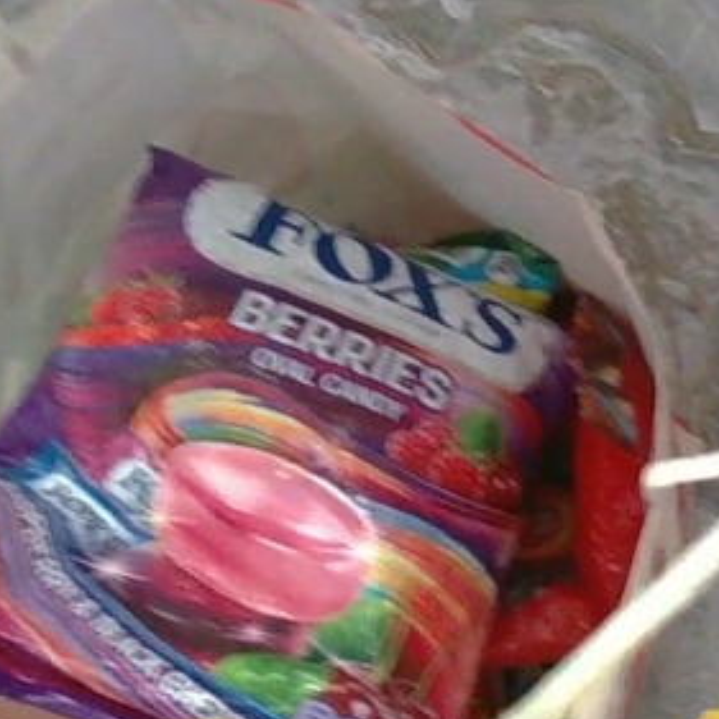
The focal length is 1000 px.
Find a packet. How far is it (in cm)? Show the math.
Location: (246, 520)
Endpoints: (37, 381), (486, 626)
Span in pixels = sqrt((486 - 37)**2 + (626 - 381)**2) = 511 px
Actual span ~ 11.4 cm
Depth = focal length * actual span / span in pixels = 1000 * 11.4 / 511 = 22.3 cm
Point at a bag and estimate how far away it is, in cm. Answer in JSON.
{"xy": [195, 65], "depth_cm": 27.0}
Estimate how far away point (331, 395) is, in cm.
22.4
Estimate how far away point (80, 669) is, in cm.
19.5
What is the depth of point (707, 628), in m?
0.403
